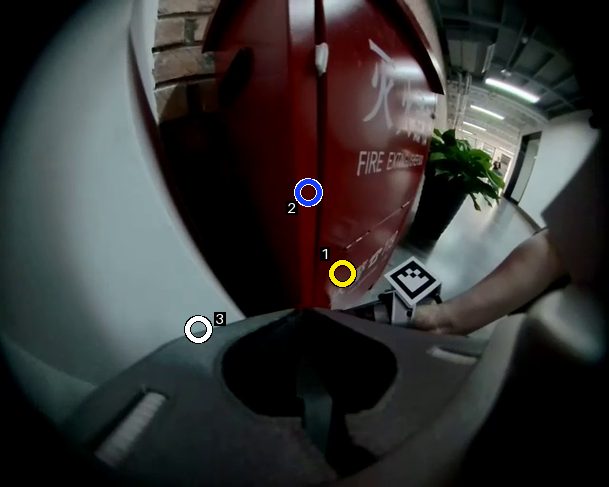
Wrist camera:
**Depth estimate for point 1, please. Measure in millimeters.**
181 millimetres

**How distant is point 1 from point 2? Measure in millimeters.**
134 millimetres

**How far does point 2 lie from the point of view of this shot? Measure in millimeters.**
78 millimetres

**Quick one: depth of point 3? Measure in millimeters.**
89 millimetres

